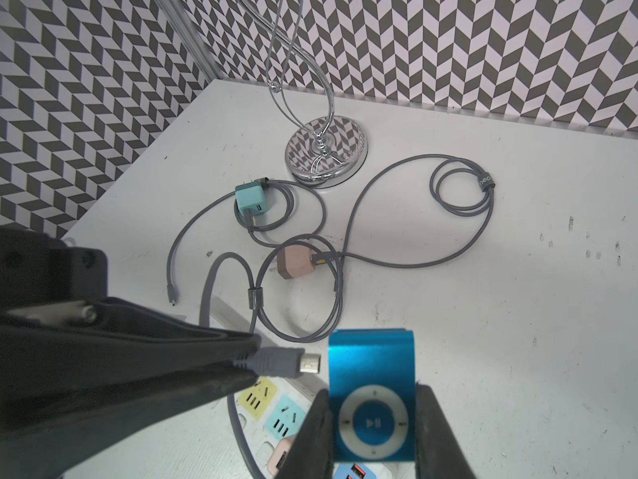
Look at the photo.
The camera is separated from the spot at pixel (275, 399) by 28 cm.
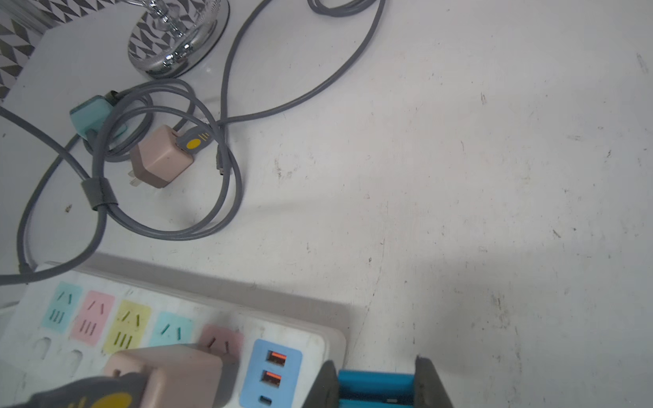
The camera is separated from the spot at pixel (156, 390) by 12 cm.
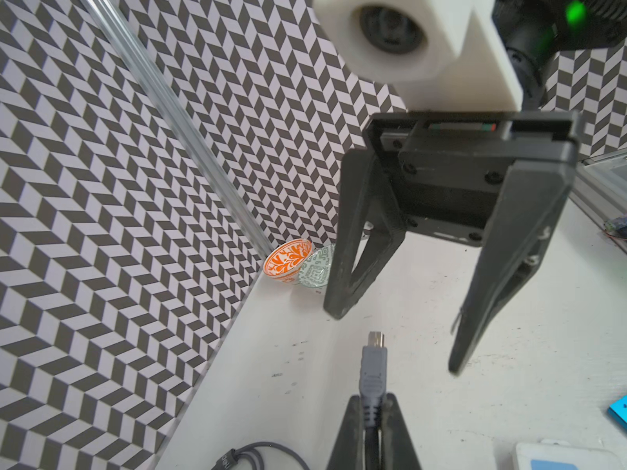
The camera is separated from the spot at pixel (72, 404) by 37 cm.
